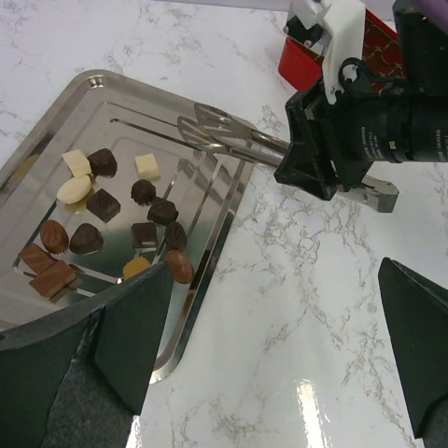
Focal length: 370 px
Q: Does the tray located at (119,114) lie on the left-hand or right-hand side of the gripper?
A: left
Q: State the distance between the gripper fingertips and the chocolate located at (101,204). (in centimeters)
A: 31.9
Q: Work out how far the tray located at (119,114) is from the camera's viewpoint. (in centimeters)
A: 47.6
